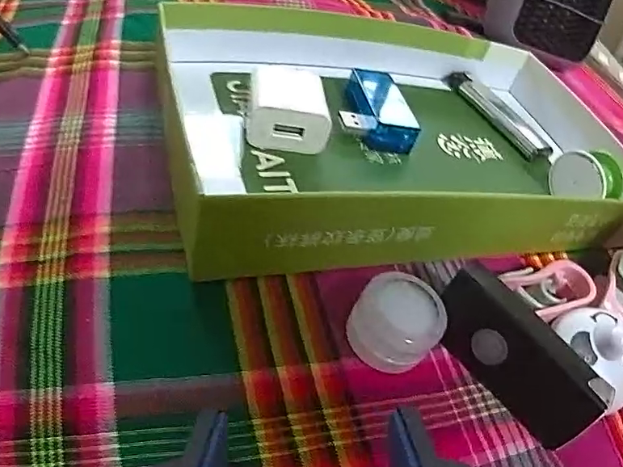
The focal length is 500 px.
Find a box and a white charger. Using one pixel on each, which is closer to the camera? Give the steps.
Box: at (254, 212), depth ~ 13.5 cm
White charger: at (290, 116), depth ~ 19.0 cm
Comparison: 13.5 < 19.0
Answer: box
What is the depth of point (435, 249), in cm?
17.7
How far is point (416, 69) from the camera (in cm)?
27.6
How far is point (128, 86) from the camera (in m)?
0.21
